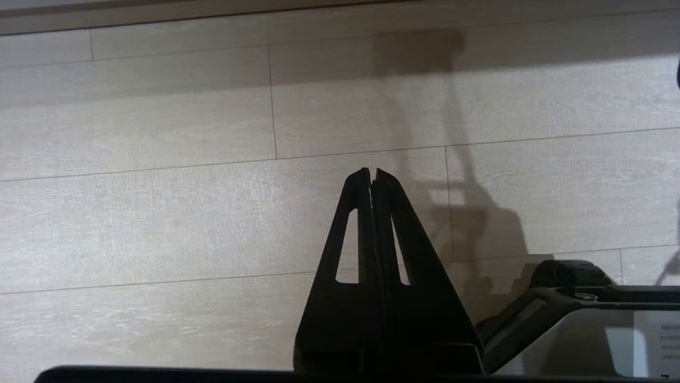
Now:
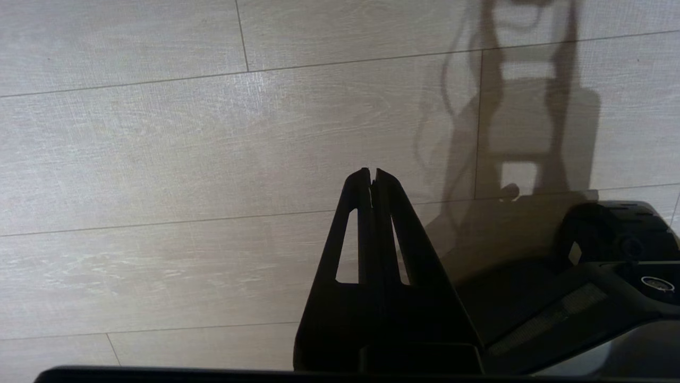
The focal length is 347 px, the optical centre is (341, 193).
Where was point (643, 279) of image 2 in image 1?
[576, 294]
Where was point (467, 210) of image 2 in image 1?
[448, 271]
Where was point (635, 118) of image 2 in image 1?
[567, 195]
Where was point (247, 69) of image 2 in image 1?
[276, 157]
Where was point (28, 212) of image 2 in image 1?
[78, 268]
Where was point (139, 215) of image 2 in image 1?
[172, 272]
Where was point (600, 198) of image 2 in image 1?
[555, 258]
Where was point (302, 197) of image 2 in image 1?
[310, 258]
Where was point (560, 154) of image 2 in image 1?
[516, 223]
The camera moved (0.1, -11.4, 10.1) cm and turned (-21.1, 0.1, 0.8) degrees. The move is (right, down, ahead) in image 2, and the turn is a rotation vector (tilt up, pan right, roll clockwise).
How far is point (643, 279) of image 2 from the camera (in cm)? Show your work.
In image 1: (576, 294)
Lens distortion: small
Without the rotation = (576, 294) rotated by (21.1, -0.1, -0.8) degrees = (567, 160)
Shift in y = 160 - 279 = -119 px
Pixels from centre = 160 - 193 = -33 px
Depth = (focal length * move down - pixels from centre * move ahead) / shift = (347 * (-11.4) - (-33) * 10.1) / (-119) = (-3955.8 - (-333.3)) / (-119) = -3622.5 / (-119) = 30.4 cm
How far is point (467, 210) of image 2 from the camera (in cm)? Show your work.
In image 1: (448, 271)
Lens distortion: small
Without the rotation = (448, 271) rotated by (21.1, -0.1, -0.8) degrees = (446, 140)
Shift in y = 140 - 210 = -70 px
Pixels from centre = 140 - 193 = -53 px
Depth = (focal length * move down - pixels from centre * move ahead) / shift = (347 * (-11.4) - (-53) * 10.1) / (-70) = (-3955.8 - (-535.3)) / (-70) = -3420.5 / (-70) = 48.9 cm
